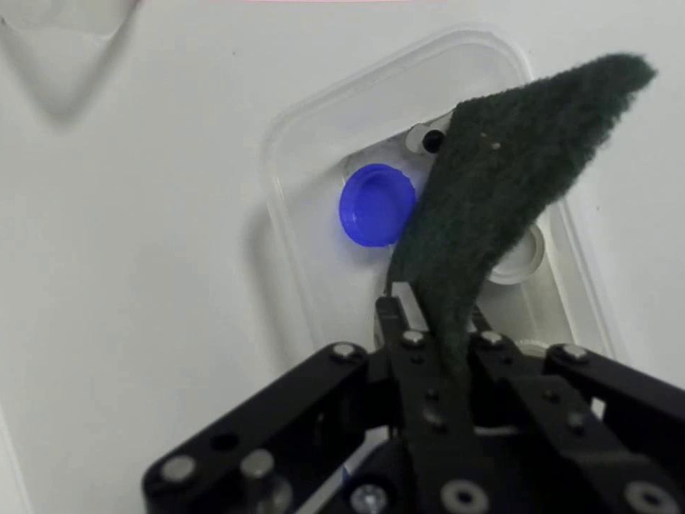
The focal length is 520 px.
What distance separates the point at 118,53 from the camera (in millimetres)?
355

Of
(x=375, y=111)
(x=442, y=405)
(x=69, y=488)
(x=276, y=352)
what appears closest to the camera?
(x=442, y=405)

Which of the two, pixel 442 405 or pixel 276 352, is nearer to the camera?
pixel 442 405

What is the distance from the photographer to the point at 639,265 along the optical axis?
0.734ft

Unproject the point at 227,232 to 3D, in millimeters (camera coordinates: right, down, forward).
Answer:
(-73, -15, 329)

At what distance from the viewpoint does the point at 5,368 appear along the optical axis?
460mm

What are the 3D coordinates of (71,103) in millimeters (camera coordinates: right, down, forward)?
(-199, -112, 383)

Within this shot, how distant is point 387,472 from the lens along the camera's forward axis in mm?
90

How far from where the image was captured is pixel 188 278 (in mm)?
348

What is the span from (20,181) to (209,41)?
0.218 metres

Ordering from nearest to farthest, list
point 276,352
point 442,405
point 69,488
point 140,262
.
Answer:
point 442,405 < point 276,352 < point 140,262 < point 69,488

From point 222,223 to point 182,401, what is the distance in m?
0.132

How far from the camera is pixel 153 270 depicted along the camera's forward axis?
36.3cm

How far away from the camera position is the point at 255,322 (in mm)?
327

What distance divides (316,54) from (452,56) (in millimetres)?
77

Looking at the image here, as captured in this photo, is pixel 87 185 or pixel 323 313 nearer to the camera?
pixel 323 313

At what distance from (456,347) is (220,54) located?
10.26 inches

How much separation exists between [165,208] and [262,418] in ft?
0.922

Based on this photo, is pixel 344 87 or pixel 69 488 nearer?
pixel 344 87

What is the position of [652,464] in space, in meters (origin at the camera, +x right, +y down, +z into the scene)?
(0.048, 0.032, 0.082)

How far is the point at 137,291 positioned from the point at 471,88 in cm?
26.4

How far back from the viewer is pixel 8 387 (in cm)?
46.1

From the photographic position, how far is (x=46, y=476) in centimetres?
44.7
